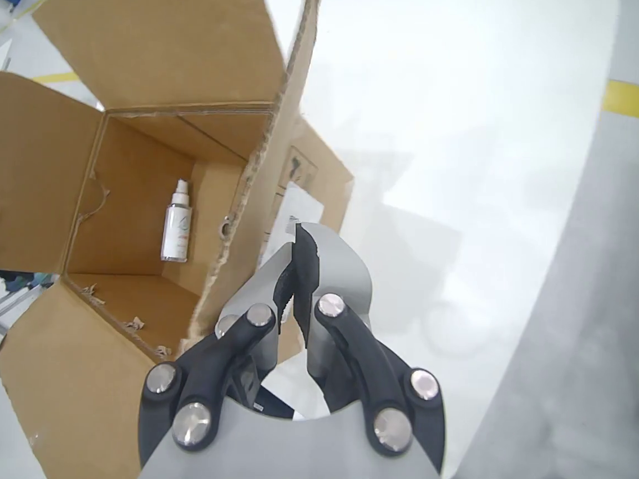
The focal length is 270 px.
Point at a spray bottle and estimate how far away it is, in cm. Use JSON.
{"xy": [179, 222], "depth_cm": 42.5}
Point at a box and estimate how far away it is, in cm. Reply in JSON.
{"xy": [136, 34], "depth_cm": 20.6}
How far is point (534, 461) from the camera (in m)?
0.614
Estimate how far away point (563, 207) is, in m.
0.229
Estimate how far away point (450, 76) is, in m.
0.292
